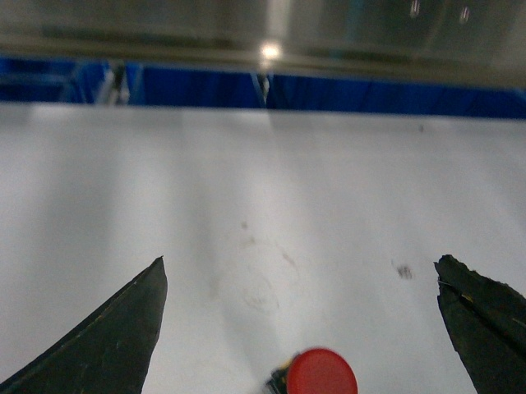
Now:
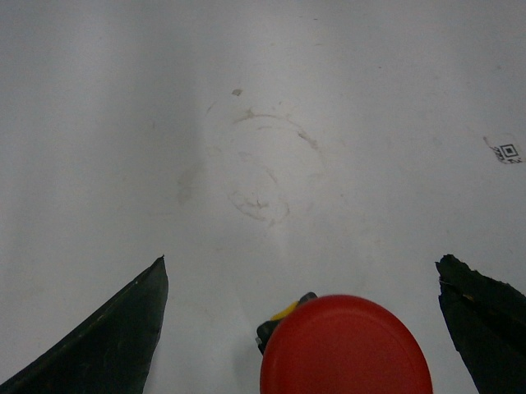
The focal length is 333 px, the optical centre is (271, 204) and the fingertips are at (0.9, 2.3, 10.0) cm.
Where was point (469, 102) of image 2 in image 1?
[382, 239]
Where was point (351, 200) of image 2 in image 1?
[316, 299]
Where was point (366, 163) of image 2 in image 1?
[324, 276]
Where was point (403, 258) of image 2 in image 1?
[347, 336]
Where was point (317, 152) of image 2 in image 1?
[294, 267]
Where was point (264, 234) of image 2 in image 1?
[263, 319]
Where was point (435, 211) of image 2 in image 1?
[364, 306]
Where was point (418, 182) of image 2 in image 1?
[355, 288]
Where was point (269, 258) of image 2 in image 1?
[267, 335]
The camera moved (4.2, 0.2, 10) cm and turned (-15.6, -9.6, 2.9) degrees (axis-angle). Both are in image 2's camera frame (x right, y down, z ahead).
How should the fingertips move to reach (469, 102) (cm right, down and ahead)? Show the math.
Match in image 1: (382, 239)
Lens distortion: small
Without the rotation = (382, 239) rotated by (15.6, 9.6, -2.9) degrees = (450, 139)
Disparity in y = 139 - 102 = 37 px
Pixels from centre = 139 - 204 = -65 px
Depth = (focal length * move down - pixels from centre * move ahead) / disparity = (333 * 0.2 - (-65) * 10) / 37 = (66.6 - (-650)) / 37 = 716.6 / 37 = 19.4 cm
Right of the camera = (x - centre x) * depth / focal length = (469 - 271) * 19.4 / 333 = 11.5 cm
Down from the camera = (y - centre y) * depth / focal length = (102 - 204) * 19.4 / 333 = -5.9 cm
Offset = (right, down, depth) - fingertips = (11.5, -5.9, 19.4) - (0.9, 2.3, 10.0) = (10.6, -8.2, 9.4) cm
Is that point where the fingertips would close? no
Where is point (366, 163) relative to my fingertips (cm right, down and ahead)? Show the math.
Match in image 1: (324, 276)
Lens distortion: small
Without the rotation = (324, 276) rotated by (15.6, 9.6, -2.9) degrees = (383, 181)
Disparity in y = 181 - 163 = 18 px
Pixels from centre = 181 - 204 = -23 px
Depth = (focal length * move down - pixels from centre * move ahead) / disparity = (333 * 0.2 - (-23) * 10) / 18 = (66.6 - (-230)) / 18 = 296.6 / 18 = 16.5 cm
Right of the camera = (x - centre x) * depth / focal length = (366 - 271) * 16.5 / 333 = 4.7 cm
Down from the camera = (y - centre y) * depth / focal length = (163 - 204) * 16.5 / 333 = -2.0 cm
Offset = (right, down, depth) - fingertips = (4.7, -2.0, 16.5) - (0.9, 2.3, 10.0) = (3.8, -4.3, 6.5) cm
Is that point where the fingertips would close? no
